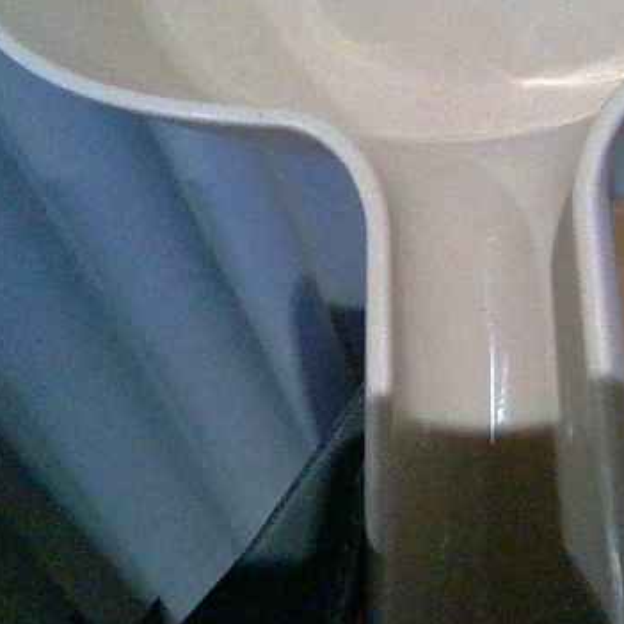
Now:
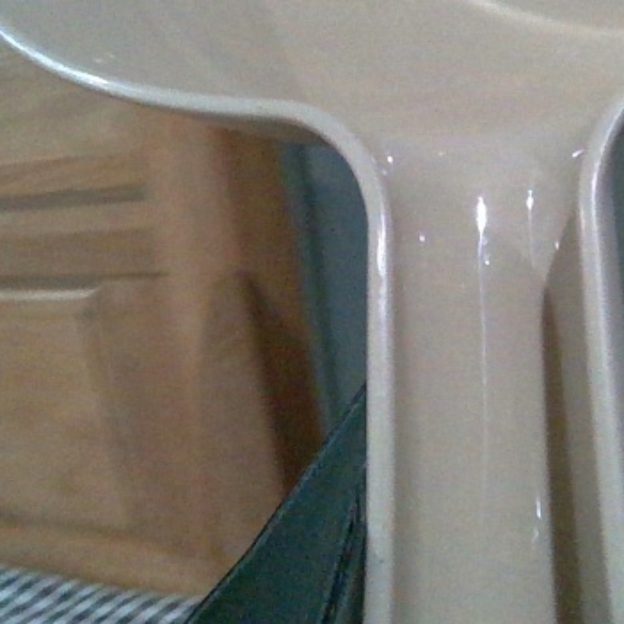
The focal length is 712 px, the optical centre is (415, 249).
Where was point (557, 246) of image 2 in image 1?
moved
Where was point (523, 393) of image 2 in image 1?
moved
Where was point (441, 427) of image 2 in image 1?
moved
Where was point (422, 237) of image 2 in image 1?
moved
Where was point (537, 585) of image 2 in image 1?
moved
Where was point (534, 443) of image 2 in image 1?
moved
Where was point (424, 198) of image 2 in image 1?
moved
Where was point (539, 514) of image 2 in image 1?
moved
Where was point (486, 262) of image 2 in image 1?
moved
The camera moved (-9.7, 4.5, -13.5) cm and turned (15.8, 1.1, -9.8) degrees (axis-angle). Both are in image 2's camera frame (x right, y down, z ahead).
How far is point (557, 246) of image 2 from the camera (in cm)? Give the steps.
Match in image 1: it moved, so can't triangulate
Depth ~ 8.9 cm
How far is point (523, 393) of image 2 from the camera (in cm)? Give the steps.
Match in image 1: it moved, so can't triangulate
Depth ~ 8.5 cm
